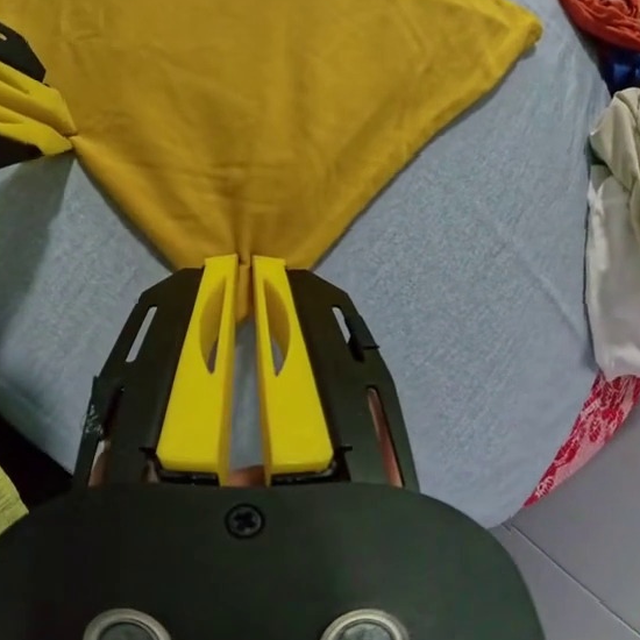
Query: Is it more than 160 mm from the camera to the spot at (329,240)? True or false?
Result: True
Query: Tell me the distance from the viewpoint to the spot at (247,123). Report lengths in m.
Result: 0.193 m
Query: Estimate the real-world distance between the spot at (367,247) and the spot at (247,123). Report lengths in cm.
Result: 12.7 cm
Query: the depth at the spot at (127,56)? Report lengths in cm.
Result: 15.9 cm
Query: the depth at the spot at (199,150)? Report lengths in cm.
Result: 19.0 cm
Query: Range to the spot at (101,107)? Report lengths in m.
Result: 0.162 m
